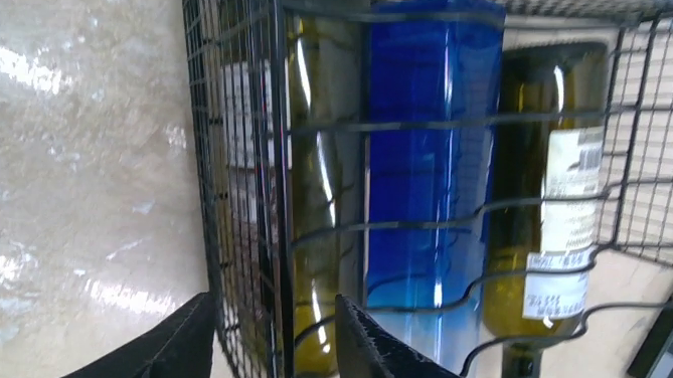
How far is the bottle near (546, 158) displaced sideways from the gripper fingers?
It comes to 6.3 inches to the right.
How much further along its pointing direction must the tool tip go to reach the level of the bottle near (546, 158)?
Still 5.0 inches.
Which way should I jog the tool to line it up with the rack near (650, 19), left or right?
Right for the rack.
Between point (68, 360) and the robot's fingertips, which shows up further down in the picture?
In the picture, point (68, 360) appears further down.
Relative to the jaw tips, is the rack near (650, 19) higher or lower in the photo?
The rack near (650, 19) is higher in the photo.
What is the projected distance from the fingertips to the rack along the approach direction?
Close to 12.0 inches.
